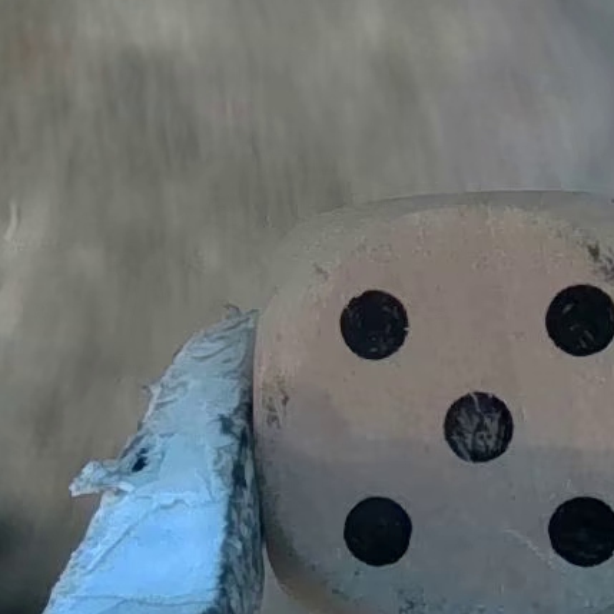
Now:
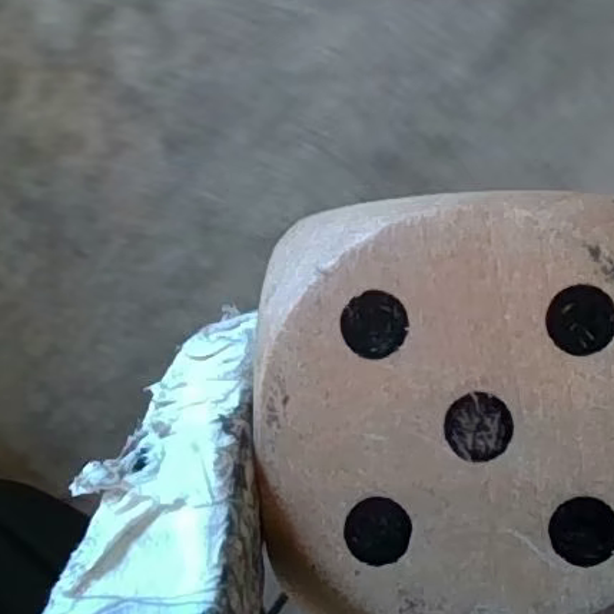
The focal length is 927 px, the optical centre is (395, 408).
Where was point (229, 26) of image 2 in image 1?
[418, 183]
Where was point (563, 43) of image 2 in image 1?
out of view
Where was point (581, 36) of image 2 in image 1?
out of view
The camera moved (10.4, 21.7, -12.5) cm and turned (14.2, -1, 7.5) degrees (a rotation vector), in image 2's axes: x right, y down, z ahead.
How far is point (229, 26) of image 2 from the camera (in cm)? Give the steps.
Match in image 1: (418, 183)
Lens distortion: small
With the camera's turn undone = (418, 183) rotated by (-14.2, 1, -7.5) degrees = (419, 414)
Parallax in y = 414 - 26 = 388 px
Pixels from centre = 414 - 408 = 6 px
Depth = (focal length * move down - pixels from centre * move ahead) / parallax = (927 * 21.7 - 6 * (-12.5)) / 388 = (20115.9 - (-75)) / 388 = 20190.9 / 388 = 52.0 cm
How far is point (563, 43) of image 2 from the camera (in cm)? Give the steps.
Match in image 1: out of view, so can't triangulate
Depth by eye: about 51.3 cm
